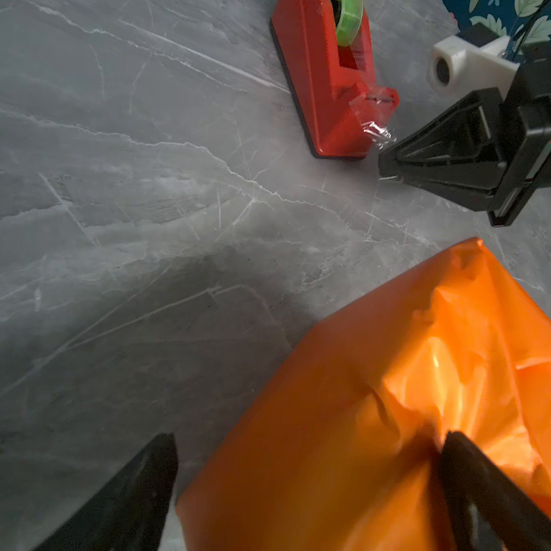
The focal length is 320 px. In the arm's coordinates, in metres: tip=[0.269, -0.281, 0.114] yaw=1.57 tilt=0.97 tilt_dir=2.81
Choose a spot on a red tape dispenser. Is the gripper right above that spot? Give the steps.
Red tape dispenser: pixel (318, 23)
Spot straight below the gripper: (315, 447)
Gap right in the picture ≈ 0.022 m
Gap up in the picture ≈ 0.275 m
Picture right, in the arm's axes = (cos(yaw), sin(yaw)) = (cos(1.57), sin(1.57)) = (0.001, 1.000)
Picture up, in the arm's axes = (-sin(yaw), cos(yaw)) = (-1.000, 0.001)
Move = gap right · picture right + gap up · picture up = 0.022 · (0.001, 1.000) + 0.275 · (-1.000, 0.001) = (-0.275, 0.022) m
Goal = tip + move = (0.269, -0.281) + (-0.275, 0.022) = (-0.006, -0.259) m
Distance to move = √((-0.275)² + 0.022²) = 0.276 m
Lined up (within 0.02 m)? 0.276 ≥ 0.02, so no
